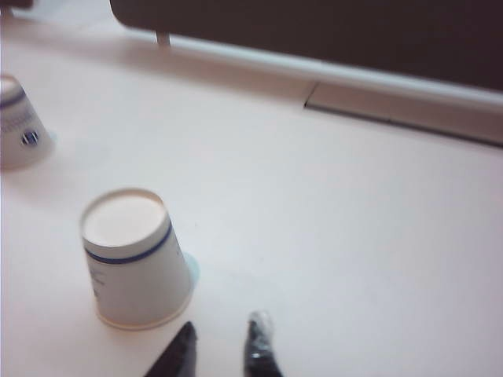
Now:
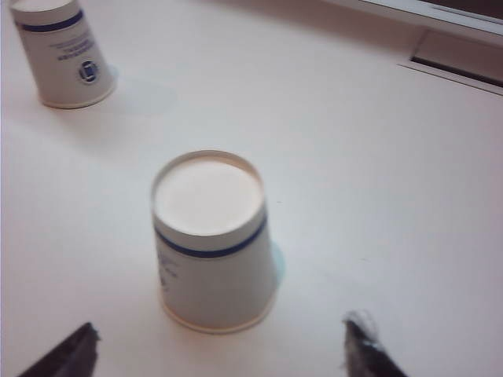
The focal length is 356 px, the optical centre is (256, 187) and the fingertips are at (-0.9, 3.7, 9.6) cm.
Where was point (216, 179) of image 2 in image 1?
[130, 207]
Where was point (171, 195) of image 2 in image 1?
[97, 223]
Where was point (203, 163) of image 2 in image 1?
[121, 198]
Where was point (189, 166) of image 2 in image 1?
[111, 201]
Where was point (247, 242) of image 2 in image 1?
[154, 249]
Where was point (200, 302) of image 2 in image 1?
[124, 303]
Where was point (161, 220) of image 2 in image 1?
[89, 240]
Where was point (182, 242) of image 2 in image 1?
[105, 254]
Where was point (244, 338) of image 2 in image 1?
[164, 330]
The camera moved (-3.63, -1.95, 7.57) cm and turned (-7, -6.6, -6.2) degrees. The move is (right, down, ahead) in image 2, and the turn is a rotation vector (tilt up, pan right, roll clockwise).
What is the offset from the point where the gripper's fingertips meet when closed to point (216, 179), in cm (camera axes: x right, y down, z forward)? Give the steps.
Same point in image 1: (130, 207)
Lens distortion: small
Corrected for the turn = (130, 207) rotated by (7, 6.6, 6.2) degrees = (175, 152)
Disparity in x = 175 - 216 = -41 px
Pixels from centre = 175 - 256 = -81 px
Depth = (focal length * move right - pixels from centre * move ahead) / disparity = (356 * (-3.63) - (-81) * 7.57) / (-41) = (-1292.28 - (-613.17)) / (-41) = -679.11 / (-41) = 16.6 cm
Right of the camera = (x - centre x) * depth / focal length = (216 - 256) * 16.6 / 356 = -1.9 cm
Down from the camera = (y - centre y) * depth / focal length = (179 - 187) * 16.6 / 356 = -0.4 cm
From the fingertips = (right, down, depth) - fingertips = (-1.9, -0.4, 16.6) - (-0.9, 3.7, 9.6) = (-1.0, -4.1, 7.0) cm
Between the fingers? no
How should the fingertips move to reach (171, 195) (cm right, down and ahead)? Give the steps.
Same point in image 1: (97, 223)
Lens distortion: small
Corrected for the turn = (97, 223) rotated by (7, 6.6, 6.2) degrees = (144, 164)
Disparity in y = 164 - 195 = -31 px
Pixels from centre = 164 - 187 = -23 px
Depth = (focal length * move down - pixels from centre * move ahead) / disparity = (356 * (-1.95) - (-23) * 7.57) / (-31) = (-694.2 - (-174.11)) / (-31) = -520.09 / (-31) = 16.8 cm
Right of the camera = (x - centre x) * depth / focal length = (171 - 256) * 16.8 / 356 = -4.0 cm
Down from the camera = (y - centre y) * depth / focal length = (195 - 187) * 16.8 / 356 = 0.4 cm
From the fingertips = (right, down, depth) - fingertips = (-4.0, 0.4, 16.8) - (-0.9, 3.7, 9.6) = (-3.1, -3.3, 7.2) cm
Between the fingers? no
